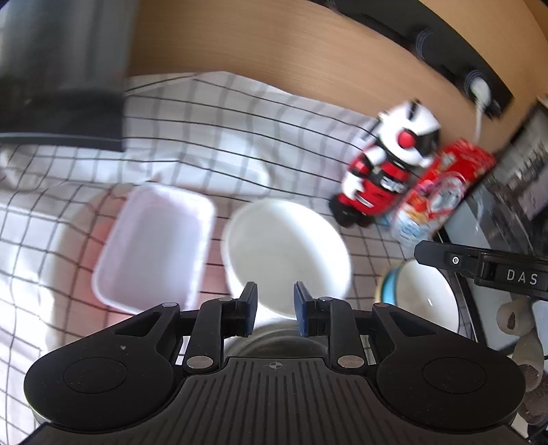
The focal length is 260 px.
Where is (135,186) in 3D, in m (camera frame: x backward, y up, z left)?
(-0.331, 0.057, 0.202)

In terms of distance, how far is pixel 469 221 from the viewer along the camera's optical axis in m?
0.438

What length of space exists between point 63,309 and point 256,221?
249mm

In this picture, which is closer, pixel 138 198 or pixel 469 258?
pixel 469 258

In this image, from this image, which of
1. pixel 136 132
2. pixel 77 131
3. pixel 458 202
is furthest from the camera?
pixel 458 202

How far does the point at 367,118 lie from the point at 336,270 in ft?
0.888

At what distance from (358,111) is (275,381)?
0.425 m

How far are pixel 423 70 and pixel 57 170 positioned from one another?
0.619 m

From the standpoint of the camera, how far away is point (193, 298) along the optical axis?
25.3 centimetres

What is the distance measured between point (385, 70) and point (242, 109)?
0.238m

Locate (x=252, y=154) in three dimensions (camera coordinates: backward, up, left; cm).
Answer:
(-36.6, 10.5, 3.3)

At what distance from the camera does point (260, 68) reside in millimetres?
316

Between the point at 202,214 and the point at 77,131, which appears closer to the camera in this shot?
the point at 77,131

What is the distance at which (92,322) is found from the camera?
0.213m

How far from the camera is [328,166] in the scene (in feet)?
1.450

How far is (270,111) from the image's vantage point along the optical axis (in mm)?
374

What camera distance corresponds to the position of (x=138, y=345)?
6.2 centimetres

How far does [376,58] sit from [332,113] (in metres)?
0.121

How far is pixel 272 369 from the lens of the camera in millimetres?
58

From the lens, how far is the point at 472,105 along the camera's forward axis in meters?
0.353

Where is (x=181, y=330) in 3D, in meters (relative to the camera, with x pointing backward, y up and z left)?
(-0.088, -0.040, 0.036)

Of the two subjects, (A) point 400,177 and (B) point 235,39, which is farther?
(A) point 400,177

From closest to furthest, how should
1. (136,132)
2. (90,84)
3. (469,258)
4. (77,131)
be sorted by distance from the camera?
(469,258)
(90,84)
(77,131)
(136,132)
